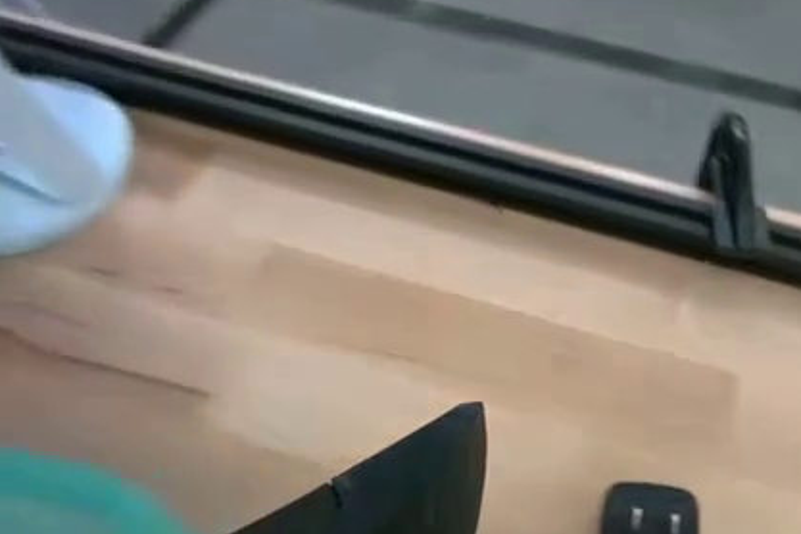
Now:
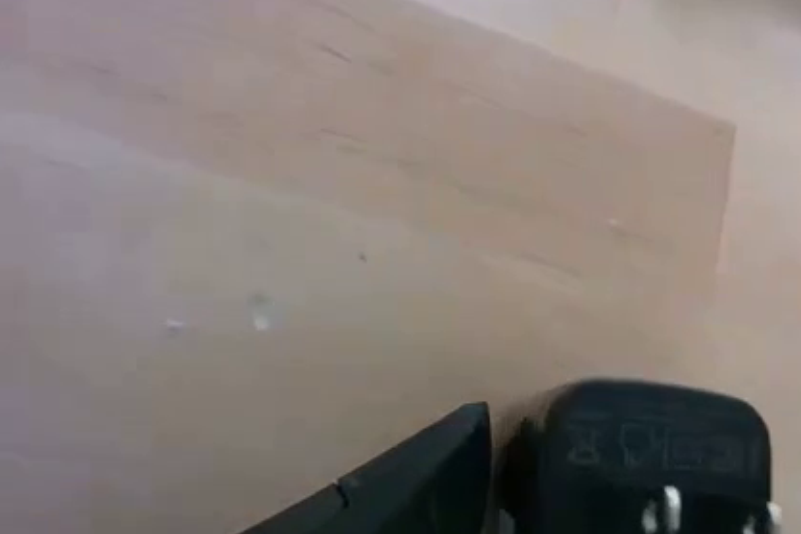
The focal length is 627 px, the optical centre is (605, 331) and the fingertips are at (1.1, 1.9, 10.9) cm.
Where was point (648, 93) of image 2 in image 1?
[688, 360]
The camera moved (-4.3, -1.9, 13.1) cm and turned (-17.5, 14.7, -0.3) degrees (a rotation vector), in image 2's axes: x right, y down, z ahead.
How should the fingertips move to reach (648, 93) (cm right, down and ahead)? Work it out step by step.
Match in image 1: (688, 360)
Lens distortion: small
Without the rotation = (688, 360) rotated by (17.5, -14.7, 0.3) degrees = (525, 164)
Disparity in x = 525 - 648 = -123 px
Pixels from centre = 525 - 605 = -80 px
Depth = (focal length · move right - pixels from centre · move ahead) / disparity = (627 · (-4.3) - (-80) · 13.1) / (-123) = (-2696.1 - (-1048)) / (-123) = -1648.1 / (-123) = 13.4 cm
Right of the camera = (x - centre x) · depth / focal length = (648 - 605) · 13.4 / 627 = 0.9 cm
Down from the camera = (y - centre y) · depth / focal length = (93 - 331) · 13.4 / 627 = -5.1 cm
From the fingertips = (right, down, depth) - fingertips = (0.9, -5.1, 13.4) - (1.1, 1.9, 10.9) = (-0.2, -7.0, 2.5) cm
Between the fingers? no
